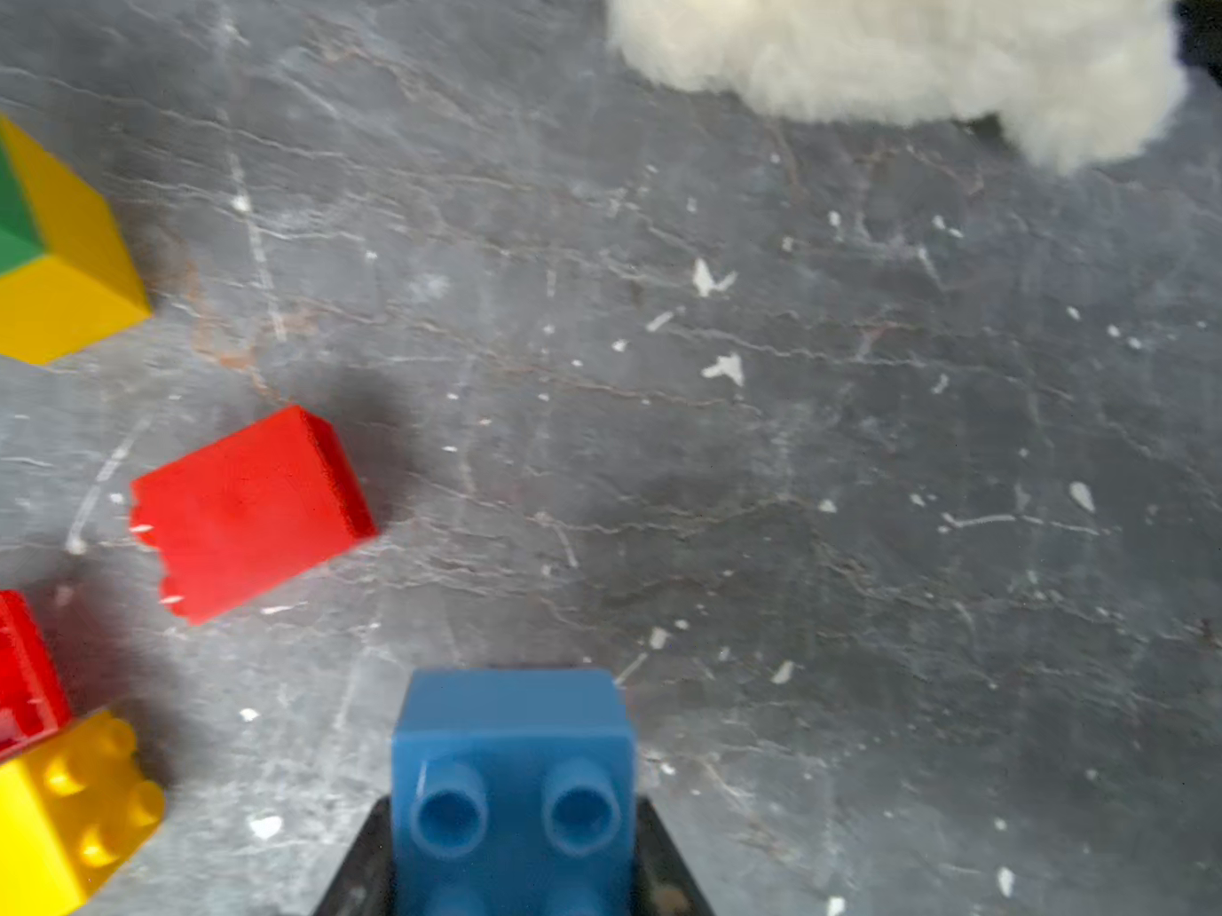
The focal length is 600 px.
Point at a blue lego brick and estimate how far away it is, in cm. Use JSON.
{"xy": [516, 745], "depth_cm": 7.4}
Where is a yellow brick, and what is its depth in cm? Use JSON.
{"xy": [1, 856], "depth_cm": 12.2}
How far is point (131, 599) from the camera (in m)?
0.154
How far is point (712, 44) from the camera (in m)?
0.144
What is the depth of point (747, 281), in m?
0.168
